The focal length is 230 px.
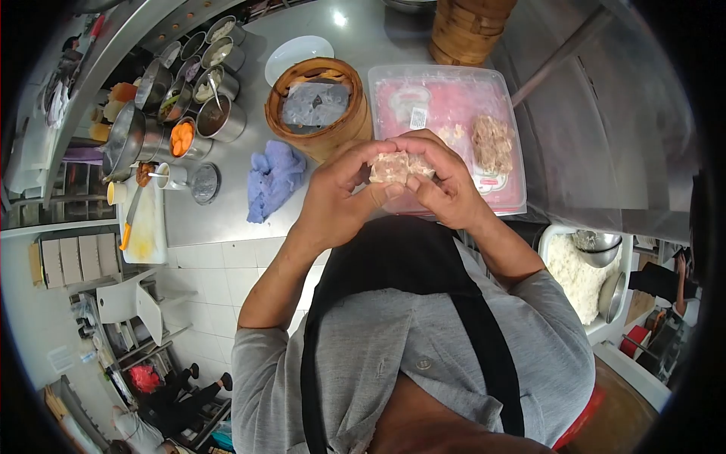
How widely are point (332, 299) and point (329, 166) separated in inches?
5.60

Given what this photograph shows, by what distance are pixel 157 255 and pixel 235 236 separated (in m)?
0.363

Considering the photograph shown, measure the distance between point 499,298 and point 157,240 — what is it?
890mm

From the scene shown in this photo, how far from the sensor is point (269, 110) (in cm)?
29.3

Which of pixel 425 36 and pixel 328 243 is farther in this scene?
pixel 425 36

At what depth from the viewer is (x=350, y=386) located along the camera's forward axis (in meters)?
0.151

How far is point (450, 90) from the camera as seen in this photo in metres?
0.407

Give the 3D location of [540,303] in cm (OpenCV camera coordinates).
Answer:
(22.8, 9.1, 20.5)

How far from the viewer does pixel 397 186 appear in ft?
0.744

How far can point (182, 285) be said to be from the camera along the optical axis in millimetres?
1542

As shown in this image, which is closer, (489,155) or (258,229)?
(489,155)

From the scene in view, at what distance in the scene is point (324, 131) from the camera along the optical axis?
0.282 metres

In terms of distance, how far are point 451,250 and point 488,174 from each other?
0.228 metres

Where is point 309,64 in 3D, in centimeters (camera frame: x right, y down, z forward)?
(-6.6, -24.6, 28.3)

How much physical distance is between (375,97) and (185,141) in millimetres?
497

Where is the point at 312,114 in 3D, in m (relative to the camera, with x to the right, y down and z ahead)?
(-0.058, -0.165, 0.304)

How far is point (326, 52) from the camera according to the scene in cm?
45.5

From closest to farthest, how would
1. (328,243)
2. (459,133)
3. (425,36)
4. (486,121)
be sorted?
(328,243) < (486,121) < (459,133) < (425,36)

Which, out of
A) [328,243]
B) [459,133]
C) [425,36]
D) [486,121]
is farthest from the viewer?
[425,36]

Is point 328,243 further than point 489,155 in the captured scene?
No

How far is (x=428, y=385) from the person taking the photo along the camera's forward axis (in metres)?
0.139

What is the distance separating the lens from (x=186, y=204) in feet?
1.863

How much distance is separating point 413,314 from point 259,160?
0.467 metres
